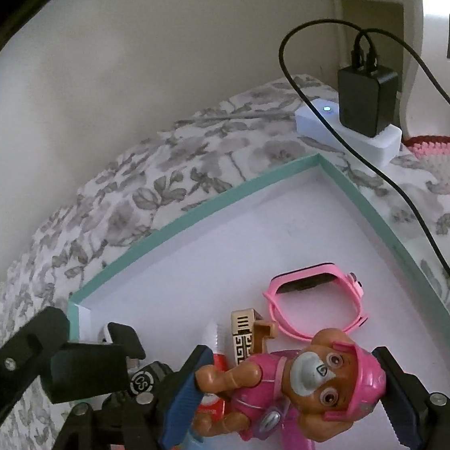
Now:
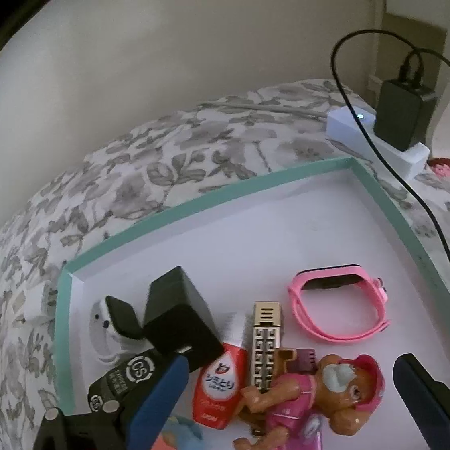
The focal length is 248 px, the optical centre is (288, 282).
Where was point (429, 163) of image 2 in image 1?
[406, 143]
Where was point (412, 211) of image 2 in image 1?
[389, 198]
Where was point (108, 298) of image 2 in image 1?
[110, 325]
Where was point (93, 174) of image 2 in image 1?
[86, 206]
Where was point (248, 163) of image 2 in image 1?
[224, 175]
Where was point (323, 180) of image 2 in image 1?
[293, 182]
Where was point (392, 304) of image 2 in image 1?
[373, 298]
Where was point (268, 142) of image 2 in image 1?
[241, 151]
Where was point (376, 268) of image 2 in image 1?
[354, 263]
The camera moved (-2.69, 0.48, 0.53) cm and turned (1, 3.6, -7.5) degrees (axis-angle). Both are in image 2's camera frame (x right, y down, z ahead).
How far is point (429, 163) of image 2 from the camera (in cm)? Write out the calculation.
Match in image 1: (406, 143)
Lens distortion: too large to triangulate
Estimated depth: about 23.4 cm
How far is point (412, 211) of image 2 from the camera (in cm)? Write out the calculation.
Match in image 1: (389, 198)
Lens distortion: too large to triangulate
Estimated depth: about 19.7 cm
